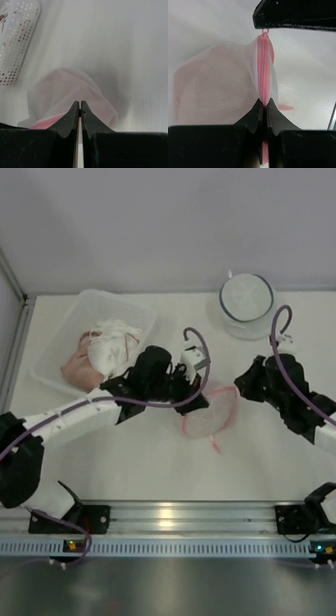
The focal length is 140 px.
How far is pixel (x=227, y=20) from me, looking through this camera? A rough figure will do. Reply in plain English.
The depth is 29 centimeters.
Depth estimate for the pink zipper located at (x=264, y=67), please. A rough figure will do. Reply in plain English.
13 centimeters from the camera.
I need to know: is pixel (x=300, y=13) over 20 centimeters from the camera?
no
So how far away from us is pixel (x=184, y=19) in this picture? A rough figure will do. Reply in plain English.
Somewhere near 27 centimeters.
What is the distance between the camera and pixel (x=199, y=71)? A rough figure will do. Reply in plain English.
It's 25 centimeters away.
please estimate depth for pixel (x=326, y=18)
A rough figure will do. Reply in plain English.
Looks like 10 centimeters.
